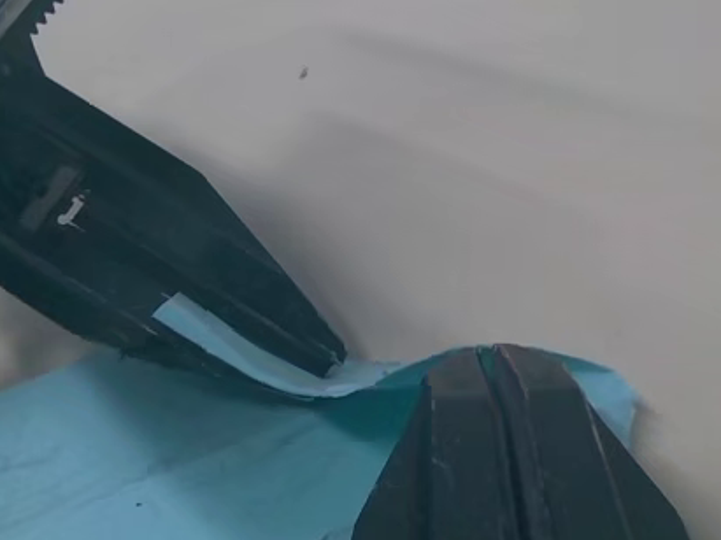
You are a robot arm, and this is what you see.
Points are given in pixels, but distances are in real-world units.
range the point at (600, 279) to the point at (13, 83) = 11 centimetres
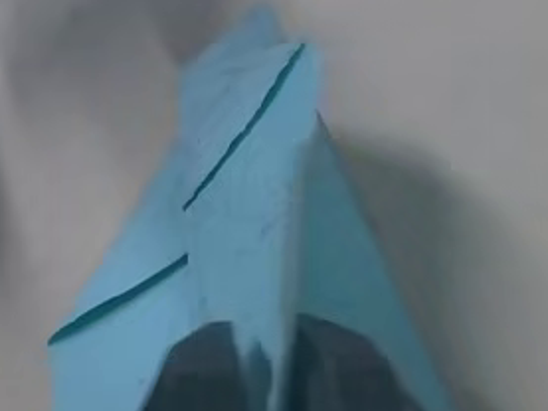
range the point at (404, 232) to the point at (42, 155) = 12 centimetres
